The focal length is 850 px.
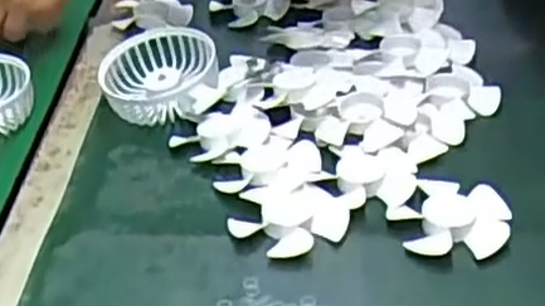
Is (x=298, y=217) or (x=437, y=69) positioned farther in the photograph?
(x=437, y=69)

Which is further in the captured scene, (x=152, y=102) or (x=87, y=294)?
(x=152, y=102)

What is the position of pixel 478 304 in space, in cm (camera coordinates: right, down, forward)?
(11.2, 8.2, 46.5)

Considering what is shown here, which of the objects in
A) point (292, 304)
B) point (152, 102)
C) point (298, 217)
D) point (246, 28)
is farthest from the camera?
point (246, 28)

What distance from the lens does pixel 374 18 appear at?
0.71 m

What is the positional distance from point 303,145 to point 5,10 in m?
0.31

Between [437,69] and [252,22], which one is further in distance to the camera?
[252,22]

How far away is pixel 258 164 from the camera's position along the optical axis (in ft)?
1.85

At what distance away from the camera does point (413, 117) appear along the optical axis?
1.934ft

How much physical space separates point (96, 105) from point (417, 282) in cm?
28.9

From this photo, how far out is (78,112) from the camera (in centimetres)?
64.6

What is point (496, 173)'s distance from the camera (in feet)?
1.79

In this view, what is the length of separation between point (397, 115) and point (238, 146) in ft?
0.36

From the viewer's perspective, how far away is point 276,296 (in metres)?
0.47

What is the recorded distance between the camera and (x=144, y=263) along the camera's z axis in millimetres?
509

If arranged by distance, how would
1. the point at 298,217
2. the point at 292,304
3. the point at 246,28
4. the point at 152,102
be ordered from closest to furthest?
the point at 292,304 → the point at 298,217 → the point at 152,102 → the point at 246,28

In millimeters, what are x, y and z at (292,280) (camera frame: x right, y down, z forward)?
(11, 72, 483)

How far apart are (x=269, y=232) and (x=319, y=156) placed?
0.237 feet

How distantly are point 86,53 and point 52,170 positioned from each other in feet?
0.56

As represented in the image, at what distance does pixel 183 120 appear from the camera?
2.011ft

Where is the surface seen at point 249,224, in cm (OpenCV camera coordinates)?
(-1.4, 4.4, 51.8)

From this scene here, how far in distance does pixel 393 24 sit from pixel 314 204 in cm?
22.3

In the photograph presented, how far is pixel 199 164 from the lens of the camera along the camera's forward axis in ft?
1.88
